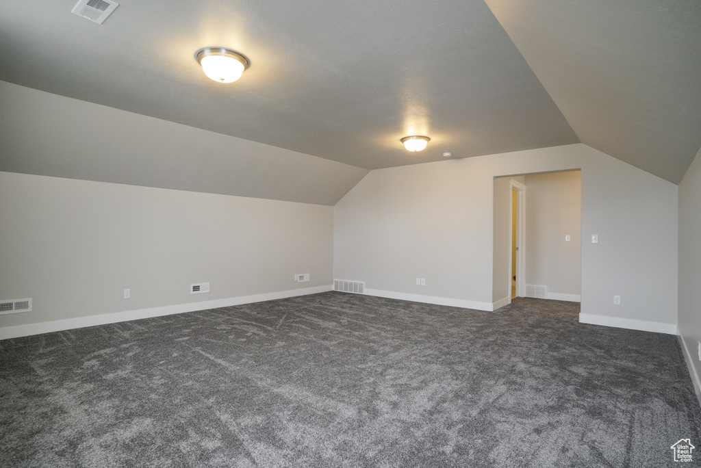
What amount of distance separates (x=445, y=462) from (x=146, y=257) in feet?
15.6

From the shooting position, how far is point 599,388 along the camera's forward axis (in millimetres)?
2828

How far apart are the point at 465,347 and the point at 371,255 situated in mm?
3531

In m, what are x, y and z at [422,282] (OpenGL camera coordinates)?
(1.30, -0.87, -6.51)

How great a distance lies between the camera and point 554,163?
5.23 meters

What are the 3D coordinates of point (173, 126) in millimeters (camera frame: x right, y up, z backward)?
(-2111, 1286, -4328)

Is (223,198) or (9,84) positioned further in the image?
(223,198)

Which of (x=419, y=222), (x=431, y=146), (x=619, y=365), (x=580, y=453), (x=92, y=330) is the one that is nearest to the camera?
(x=580, y=453)

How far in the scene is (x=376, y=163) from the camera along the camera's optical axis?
6527 mm

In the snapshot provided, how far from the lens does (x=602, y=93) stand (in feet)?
8.37

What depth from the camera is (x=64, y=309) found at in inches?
173

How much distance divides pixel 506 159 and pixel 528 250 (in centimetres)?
236

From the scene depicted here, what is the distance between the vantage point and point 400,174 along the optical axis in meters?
6.83

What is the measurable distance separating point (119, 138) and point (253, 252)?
2.77m

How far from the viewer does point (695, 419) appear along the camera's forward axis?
234cm

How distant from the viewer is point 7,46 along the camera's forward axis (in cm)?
254

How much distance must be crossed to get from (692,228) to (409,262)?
4.05 m

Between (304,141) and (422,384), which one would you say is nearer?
(422,384)

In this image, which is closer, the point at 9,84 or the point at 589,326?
the point at 9,84

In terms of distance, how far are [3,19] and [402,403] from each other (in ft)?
11.5

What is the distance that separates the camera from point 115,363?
10.7 ft

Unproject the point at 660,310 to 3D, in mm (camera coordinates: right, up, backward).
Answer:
(3807, -944, -4449)

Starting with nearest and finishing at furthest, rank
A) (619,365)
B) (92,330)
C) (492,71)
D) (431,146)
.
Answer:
1. (492,71)
2. (619,365)
3. (92,330)
4. (431,146)
